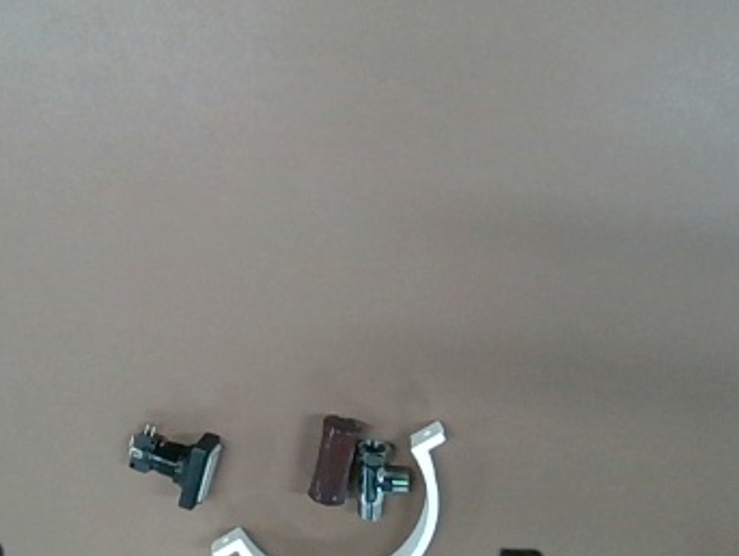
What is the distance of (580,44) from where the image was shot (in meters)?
0.588

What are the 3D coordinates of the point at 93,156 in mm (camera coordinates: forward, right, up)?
(582, -197, 87)

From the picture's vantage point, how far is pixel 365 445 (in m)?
0.626

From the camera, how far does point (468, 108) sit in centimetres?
59.2

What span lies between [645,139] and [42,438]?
0.496 metres

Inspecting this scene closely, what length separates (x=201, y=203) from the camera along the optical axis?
0.594 meters

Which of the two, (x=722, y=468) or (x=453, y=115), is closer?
(x=453, y=115)

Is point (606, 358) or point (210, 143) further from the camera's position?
point (606, 358)

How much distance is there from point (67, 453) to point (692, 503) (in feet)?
1.584

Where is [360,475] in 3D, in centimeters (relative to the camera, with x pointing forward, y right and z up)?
(62.7, -0.8, -14.8)

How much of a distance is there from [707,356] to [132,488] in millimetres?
446

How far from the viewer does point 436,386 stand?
2.069ft

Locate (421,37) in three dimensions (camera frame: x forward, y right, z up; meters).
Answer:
(0.580, 0.035, 0.166)

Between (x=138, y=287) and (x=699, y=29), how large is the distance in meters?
0.434

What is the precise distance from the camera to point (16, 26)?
0.562 meters

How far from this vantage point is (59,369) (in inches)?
24.06

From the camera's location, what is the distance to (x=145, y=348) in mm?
612

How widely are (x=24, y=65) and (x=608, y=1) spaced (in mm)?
406

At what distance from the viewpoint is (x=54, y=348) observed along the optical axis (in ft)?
1.993

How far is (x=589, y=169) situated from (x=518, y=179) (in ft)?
0.166

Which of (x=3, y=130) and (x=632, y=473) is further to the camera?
(x=632, y=473)
